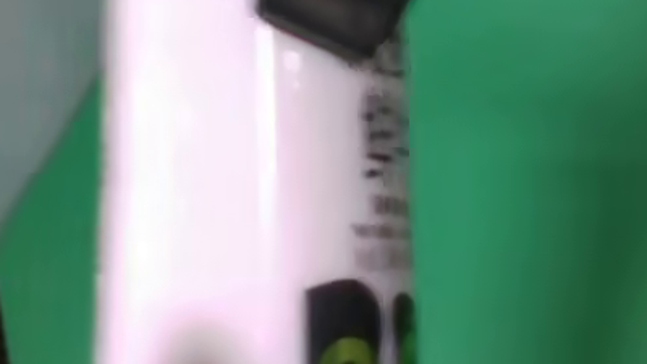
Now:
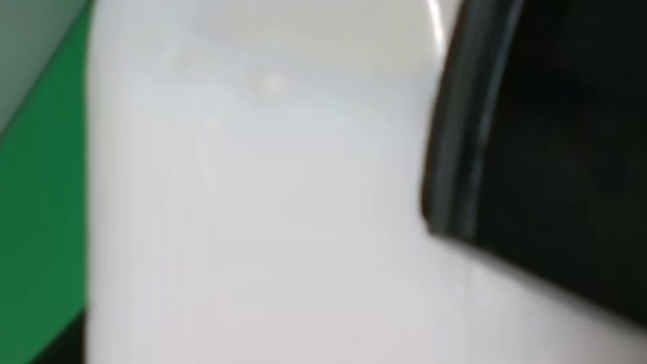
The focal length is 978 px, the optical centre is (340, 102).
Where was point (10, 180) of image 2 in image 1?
[37, 209]
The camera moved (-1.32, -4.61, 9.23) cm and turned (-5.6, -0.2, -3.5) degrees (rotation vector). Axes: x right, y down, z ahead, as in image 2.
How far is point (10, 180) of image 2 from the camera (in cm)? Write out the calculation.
Match in image 1: (37, 209)
Lens distortion: small
Corrected for the turn = (37, 209) rotated by (5.6, 0.2, 3.5) degrees = (39, 95)
Parallax in y = 95 - 180 = -85 px
Pixels from centre = 95 - 102 = -7 px
Depth = (focal length · move down - pixels from centre · move ahead) / parallax = (978 · (-4.61) - (-7) · 9.23) / (-85) = (-4508.58 - (-64.61)) / (-85) = -4443.97 / (-85) = 52.3 cm
